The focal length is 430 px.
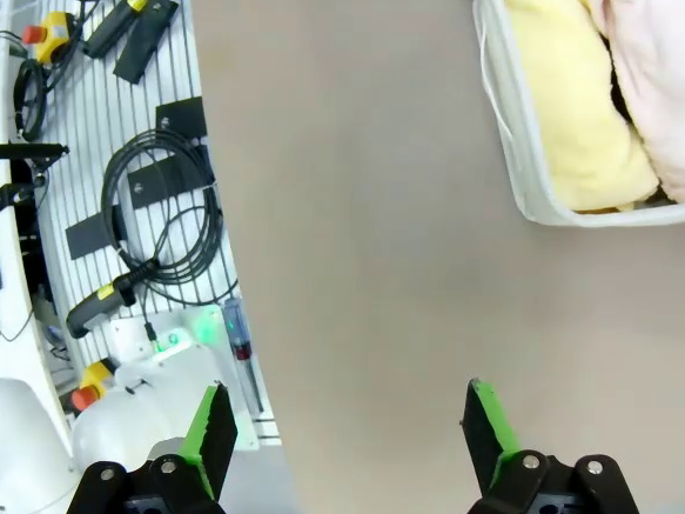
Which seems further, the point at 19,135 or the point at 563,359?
the point at 19,135

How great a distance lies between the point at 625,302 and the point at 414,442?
10.05 inches

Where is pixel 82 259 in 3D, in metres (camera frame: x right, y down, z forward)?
(-0.450, 0.001, 0.646)

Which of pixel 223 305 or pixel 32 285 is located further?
pixel 32 285

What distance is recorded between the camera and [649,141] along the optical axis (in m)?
0.224

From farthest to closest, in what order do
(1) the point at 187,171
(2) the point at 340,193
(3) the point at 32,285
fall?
(3) the point at 32,285 > (1) the point at 187,171 > (2) the point at 340,193

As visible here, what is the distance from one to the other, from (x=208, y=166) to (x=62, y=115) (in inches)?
13.64

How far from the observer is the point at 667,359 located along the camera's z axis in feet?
1.083

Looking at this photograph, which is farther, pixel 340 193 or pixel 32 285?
pixel 32 285

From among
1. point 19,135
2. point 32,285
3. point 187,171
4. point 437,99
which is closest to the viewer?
point 437,99

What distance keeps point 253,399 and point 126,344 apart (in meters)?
0.241

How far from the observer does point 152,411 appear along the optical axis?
1.479 feet

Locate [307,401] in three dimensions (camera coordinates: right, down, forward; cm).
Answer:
(-3.8, 15.3, 43.5)

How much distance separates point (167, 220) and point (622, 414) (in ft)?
2.071

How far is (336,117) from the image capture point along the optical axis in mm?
366

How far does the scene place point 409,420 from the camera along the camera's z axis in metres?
0.410

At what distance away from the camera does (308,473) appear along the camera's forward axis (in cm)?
45.7

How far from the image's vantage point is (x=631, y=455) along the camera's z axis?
1.172 feet

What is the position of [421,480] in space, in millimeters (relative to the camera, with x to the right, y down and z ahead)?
(86, 247, 423)

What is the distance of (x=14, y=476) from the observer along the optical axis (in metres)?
0.267

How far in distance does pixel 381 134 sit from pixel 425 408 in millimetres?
266

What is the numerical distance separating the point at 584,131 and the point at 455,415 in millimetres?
292

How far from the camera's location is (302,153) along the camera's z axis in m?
0.380
